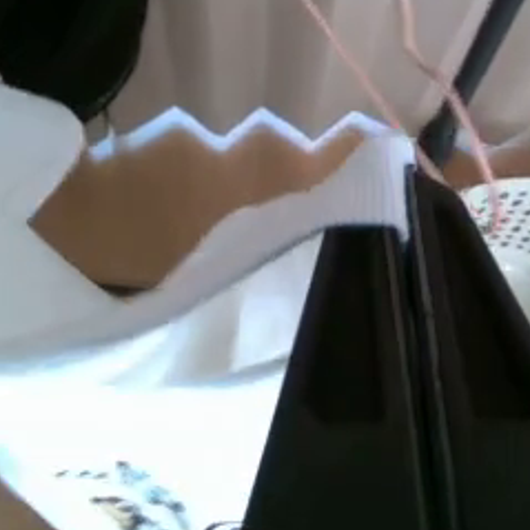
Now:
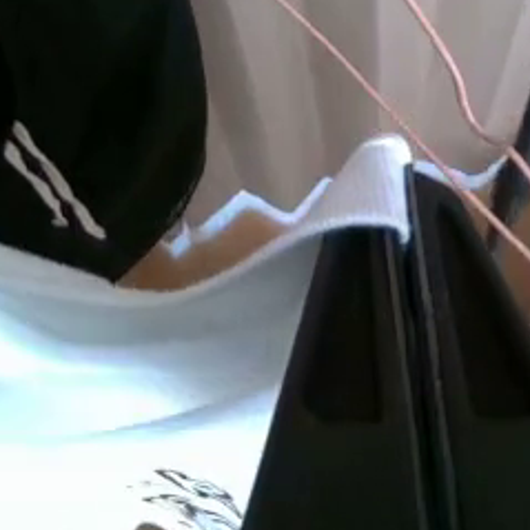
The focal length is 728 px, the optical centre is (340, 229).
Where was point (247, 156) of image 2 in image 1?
[187, 73]
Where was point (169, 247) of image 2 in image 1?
[90, 148]
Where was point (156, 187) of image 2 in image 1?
[81, 75]
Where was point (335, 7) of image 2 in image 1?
out of view
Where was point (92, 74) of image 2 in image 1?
out of view
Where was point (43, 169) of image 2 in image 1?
out of view
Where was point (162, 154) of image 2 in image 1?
[94, 41]
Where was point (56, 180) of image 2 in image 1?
out of view
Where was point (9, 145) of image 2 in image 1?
out of view
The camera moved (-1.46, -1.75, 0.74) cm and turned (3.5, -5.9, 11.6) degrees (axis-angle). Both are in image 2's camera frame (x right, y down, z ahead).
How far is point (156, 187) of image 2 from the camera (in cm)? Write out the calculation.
Match in image 1: (81, 75)
Lens distortion: small
With the camera's turn undone = (81, 75) rotated by (-3.5, 5.9, -11.6) degrees = (144, 170)
Disparity in y = 170 − 187 = -17 px
Pixels from centre = 170 − 229 = -59 px
Depth = (focal length × move down − pixels from centre × move ahead) / disparity = (728 × (-1.75) − (-59) × 0.74) / (-17) = (-1274 − (-43.66)) / (-17) = -1230.34 / (-17) = 72.4 cm
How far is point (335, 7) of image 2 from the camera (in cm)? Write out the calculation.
Match in image 1: out of view, so can't triangulate
Depth ≈ 107.9 cm
